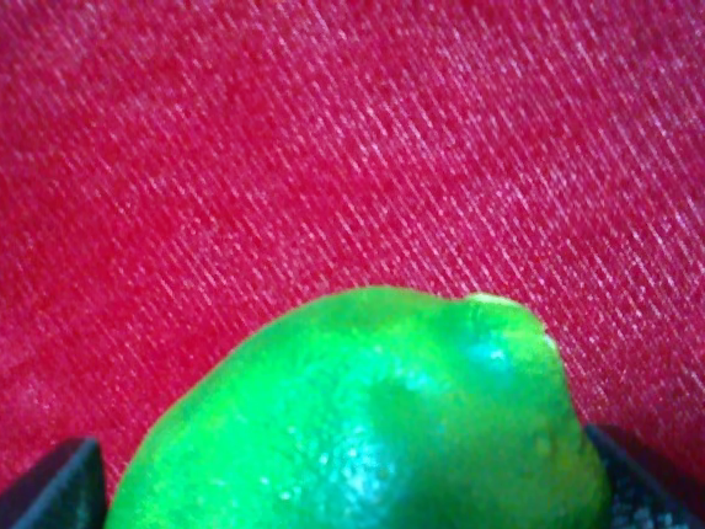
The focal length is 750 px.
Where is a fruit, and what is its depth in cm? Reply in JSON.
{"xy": [361, 444], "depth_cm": 8.0}
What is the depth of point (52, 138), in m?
0.140
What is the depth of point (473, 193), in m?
0.133
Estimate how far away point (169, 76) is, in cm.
13.4
